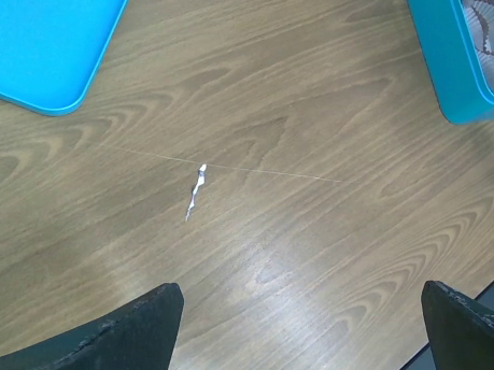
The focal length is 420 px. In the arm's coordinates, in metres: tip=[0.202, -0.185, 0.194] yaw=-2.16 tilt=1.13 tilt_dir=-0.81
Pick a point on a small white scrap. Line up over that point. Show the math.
Small white scrap: at (195, 190)
Spot straight below the gripper: (196, 310)
Offset right in the image ≈ -0.006 m
Offset up in the image ≈ 0.093 m
Image right, in the arm's axes = (cos(yaw), sin(yaw)) = (cos(-2.16), sin(-2.16)) = (-0.556, -0.831)
Image up, in the arm's axes = (-sin(yaw), cos(yaw)) = (0.831, -0.556)
Move = offset right × image right + offset up × image up = -0.006 × (-0.556, -0.831) + 0.093 × (0.831, -0.556) = (0.081, -0.047) m
Goal = tip + move = (0.202, -0.185) + (0.081, -0.047) = (0.283, -0.232) m
Length of the move = √(0.081² + (-0.047)²) = 0.094 m
Lined up before moving (within 0.02 m)? 0.094 ≥ 0.02, so no
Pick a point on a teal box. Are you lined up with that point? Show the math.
Teal box: at (447, 61)
Spot straight below the gripper: (196, 310)
Offset right in the image ≈ 0.243 m
Offset up in the image ≈ 0.260 m
Image right, in the arm's axes = (cos(yaw), sin(yaw)) = (cos(-2.16), sin(-2.16)) = (-0.556, -0.831)
Image up, in the arm's axes = (-sin(yaw), cos(yaw)) = (0.831, -0.556)
Move = offset right × image right + offset up × image up = 0.243 × (-0.556, -0.831) + 0.260 × (0.831, -0.556) = (0.081, -0.346) m
Goal = tip + move = (0.202, -0.185) + (0.081, -0.346) = (0.283, -0.531) m
Length of the move = √(0.081² + (-0.346)²) = 0.355 m
Lined up (within 0.02 m)? 0.355 ≥ 0.02, so no
